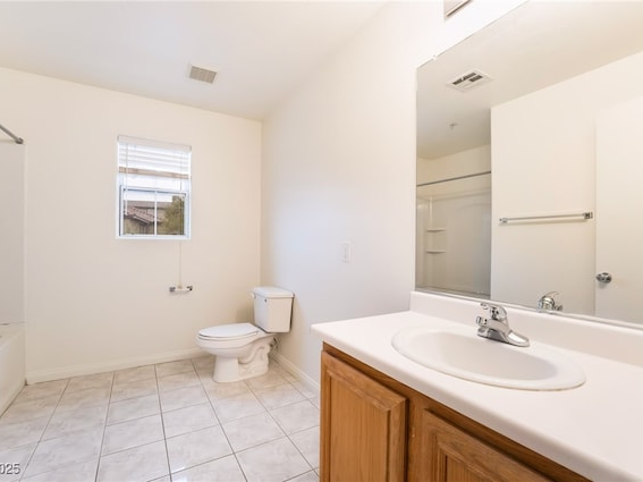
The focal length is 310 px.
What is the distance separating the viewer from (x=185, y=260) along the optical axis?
9.24ft

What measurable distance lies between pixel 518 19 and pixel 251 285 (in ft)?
9.11

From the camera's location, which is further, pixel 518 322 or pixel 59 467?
pixel 59 467

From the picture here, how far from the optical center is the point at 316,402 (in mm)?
2092

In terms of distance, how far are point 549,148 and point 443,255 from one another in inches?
22.1

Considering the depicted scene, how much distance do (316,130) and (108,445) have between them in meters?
2.24

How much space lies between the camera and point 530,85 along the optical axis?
1.10 m

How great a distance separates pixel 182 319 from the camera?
2.81 metres

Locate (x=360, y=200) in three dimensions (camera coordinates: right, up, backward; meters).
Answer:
(0.22, 0.24, -1.79)

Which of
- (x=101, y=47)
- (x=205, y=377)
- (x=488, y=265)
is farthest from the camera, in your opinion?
(x=205, y=377)

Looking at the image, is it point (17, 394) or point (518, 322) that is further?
point (17, 394)

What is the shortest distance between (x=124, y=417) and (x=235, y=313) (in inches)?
50.4

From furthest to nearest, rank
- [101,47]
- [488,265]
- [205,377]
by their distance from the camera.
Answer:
[205,377], [101,47], [488,265]

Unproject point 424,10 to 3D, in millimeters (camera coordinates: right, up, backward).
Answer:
(475, 1061, -1418)

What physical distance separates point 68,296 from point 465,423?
2898 millimetres

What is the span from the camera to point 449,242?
1389 mm

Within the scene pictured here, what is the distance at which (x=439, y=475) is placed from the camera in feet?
2.29

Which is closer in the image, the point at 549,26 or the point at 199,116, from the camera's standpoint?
the point at 549,26

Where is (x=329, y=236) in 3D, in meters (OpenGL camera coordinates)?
(0.05, 0.03, -2.06)

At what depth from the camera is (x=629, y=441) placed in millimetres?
496

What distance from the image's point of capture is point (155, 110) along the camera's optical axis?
2.69 m

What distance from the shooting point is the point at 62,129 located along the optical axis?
2373mm

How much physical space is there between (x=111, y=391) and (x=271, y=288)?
1.36m
